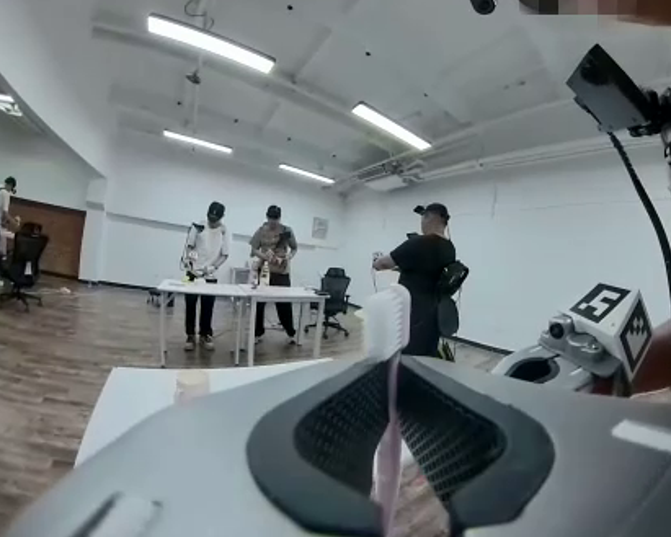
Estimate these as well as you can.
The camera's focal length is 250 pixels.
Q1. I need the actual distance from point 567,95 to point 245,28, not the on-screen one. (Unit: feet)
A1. 14.2

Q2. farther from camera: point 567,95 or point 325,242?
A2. point 325,242

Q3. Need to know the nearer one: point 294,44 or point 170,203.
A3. point 294,44

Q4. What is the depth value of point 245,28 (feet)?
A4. 7.0

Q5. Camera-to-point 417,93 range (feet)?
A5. 9.3

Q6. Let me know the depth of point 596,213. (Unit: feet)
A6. 6.4

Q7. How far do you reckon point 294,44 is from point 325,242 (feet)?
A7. 15.0

